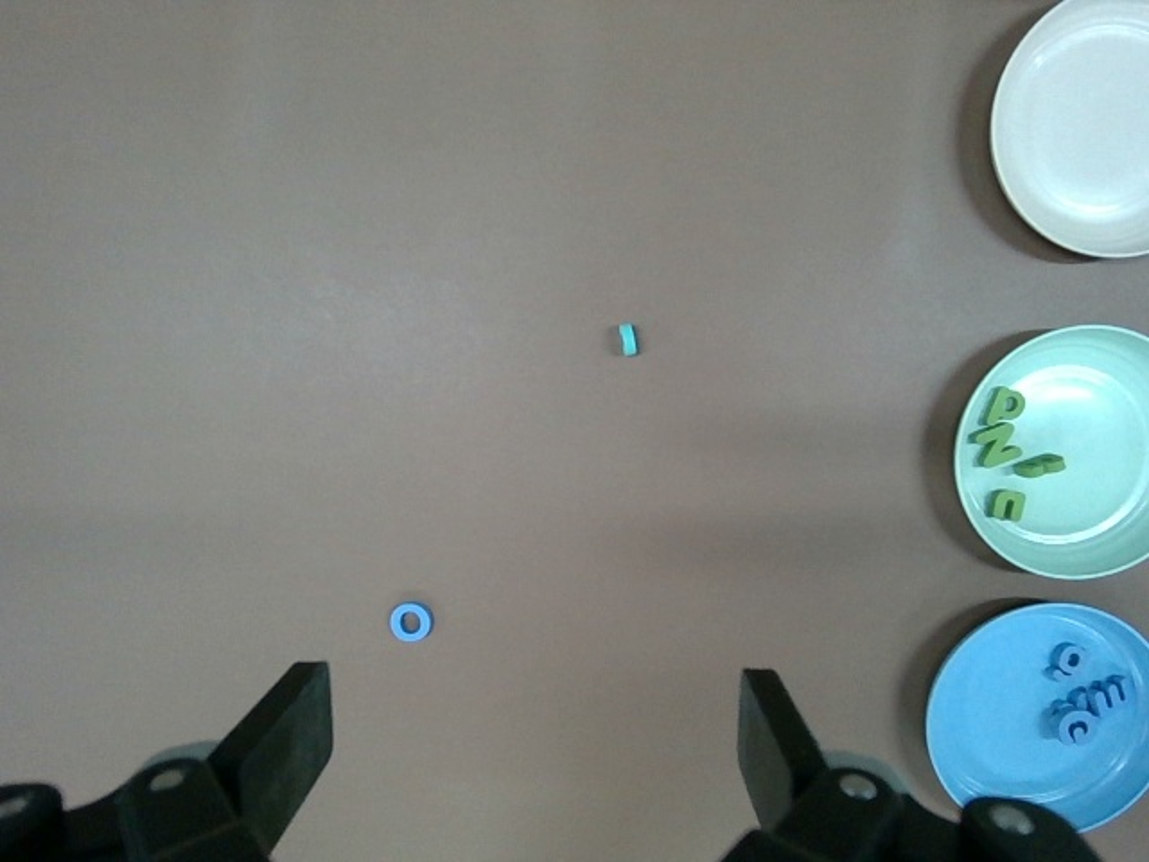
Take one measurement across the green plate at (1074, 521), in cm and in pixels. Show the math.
Actual size ≈ 19.1 cm
Edge pixels: (1052, 333), (1052, 575)
Size in pixels = 575 - 333 = 242 px
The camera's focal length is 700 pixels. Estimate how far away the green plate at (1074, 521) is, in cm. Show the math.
Distance from the camera = focal length · actual size / size in pixels = 700 · 19.1 / 242 = 55.2 cm
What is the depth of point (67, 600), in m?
0.568
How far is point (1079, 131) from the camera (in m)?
0.538
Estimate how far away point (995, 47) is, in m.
0.534
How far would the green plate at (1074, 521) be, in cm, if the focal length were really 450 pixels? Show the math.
Distance from the camera = focal length · actual size / size in pixels = 450 · 19.1 / 242 = 35.5 cm
